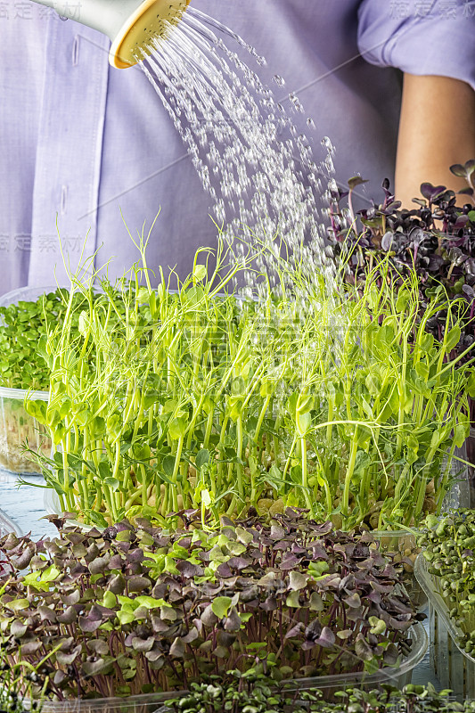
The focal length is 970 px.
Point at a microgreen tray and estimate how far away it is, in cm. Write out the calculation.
Position in the image: (445, 638)
Opposite edges: (420, 554), (464, 699)
Apparent size = √((464 - 420)² + (699 - 554)²) = 152 px
True size ≈ 6.2 cm
Depth = focal length × true size / apparent size = 970 × 6.2 / 152 = 39.6 cm
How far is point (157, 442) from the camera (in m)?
0.473
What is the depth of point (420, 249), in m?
0.523
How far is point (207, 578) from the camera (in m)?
0.374
